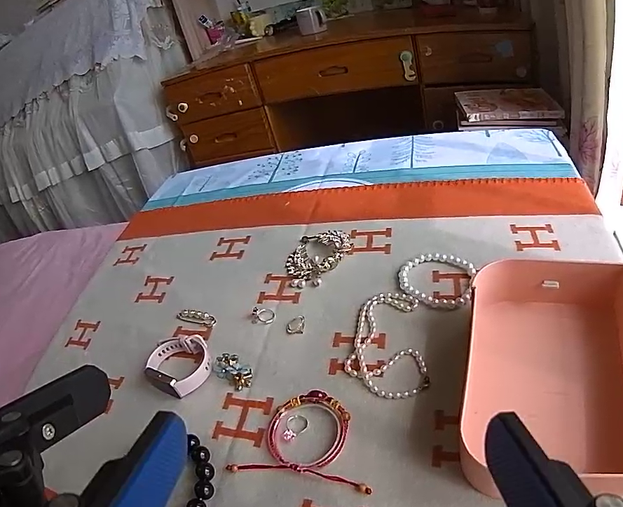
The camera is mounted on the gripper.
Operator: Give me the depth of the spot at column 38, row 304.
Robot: About 80.8 centimeters from the camera.
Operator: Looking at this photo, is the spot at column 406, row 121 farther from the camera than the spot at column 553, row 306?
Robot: Yes
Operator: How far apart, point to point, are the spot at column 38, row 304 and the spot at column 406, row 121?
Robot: My estimate is 121.3 centimeters.
